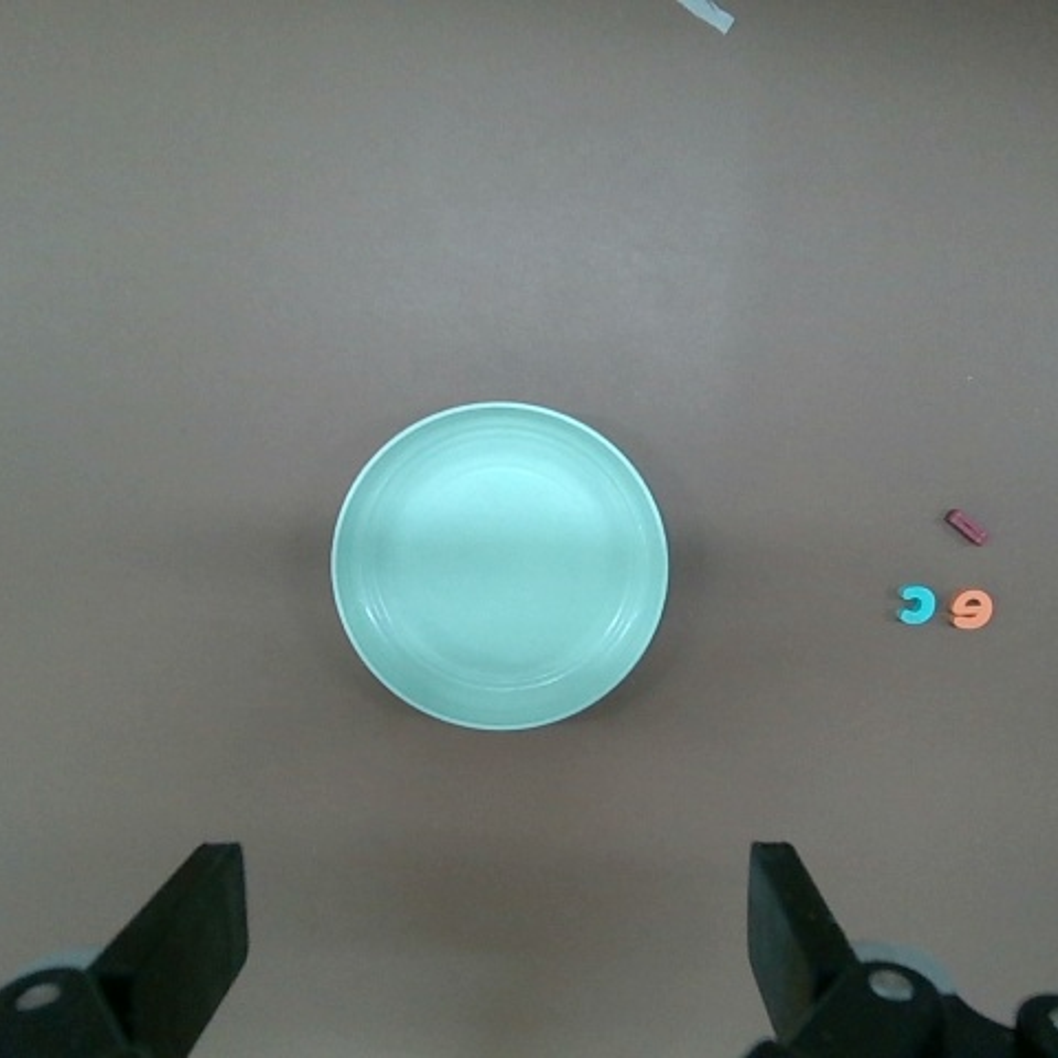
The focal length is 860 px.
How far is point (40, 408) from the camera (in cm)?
50.8
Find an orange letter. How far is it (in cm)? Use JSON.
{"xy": [970, 611], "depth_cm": 53.1}
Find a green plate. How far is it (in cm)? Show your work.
Location: (499, 552)
Edges: (331, 566), (666, 566)
Apparent size = 666 - 331 = 335 px
Actual size ≈ 19.8 cm
Distance = focal length * actual size / apparent size = 860 * 19.8 / 335 = 50.8 cm
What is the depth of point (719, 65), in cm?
48.0
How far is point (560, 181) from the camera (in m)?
0.490
